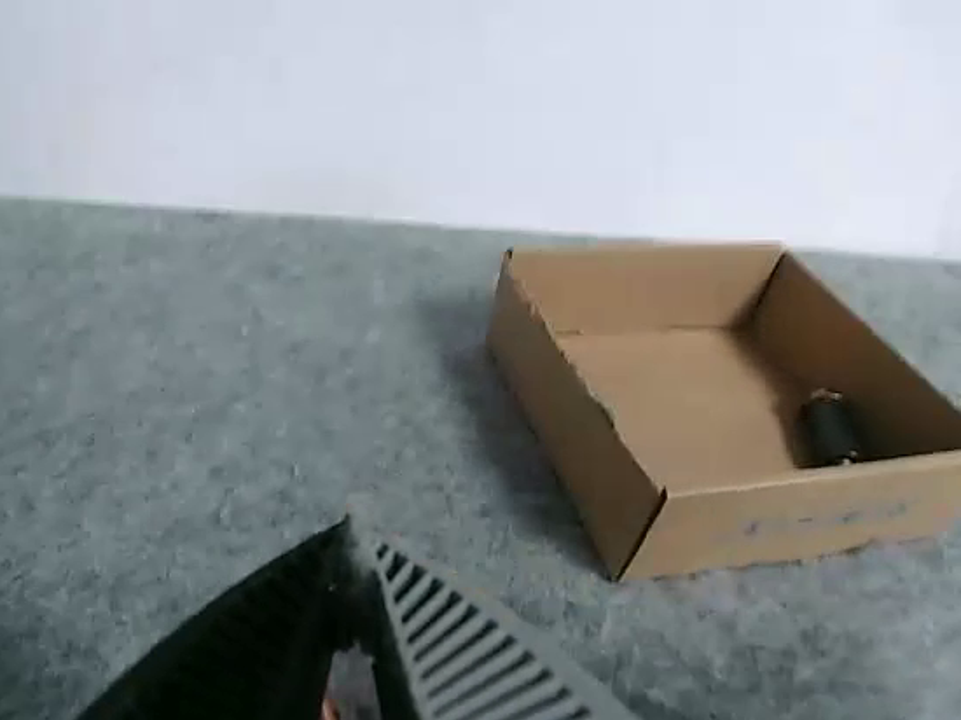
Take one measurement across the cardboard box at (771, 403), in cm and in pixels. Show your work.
Actual size: about 16.7 cm
Opposite edges: (528, 416), (942, 395)
Size in the image = sqrt((942 - 528)^2 + (416 - 395)^2) = 415 px
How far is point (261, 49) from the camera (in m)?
0.391
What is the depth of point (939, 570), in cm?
30.8
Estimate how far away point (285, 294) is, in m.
0.392
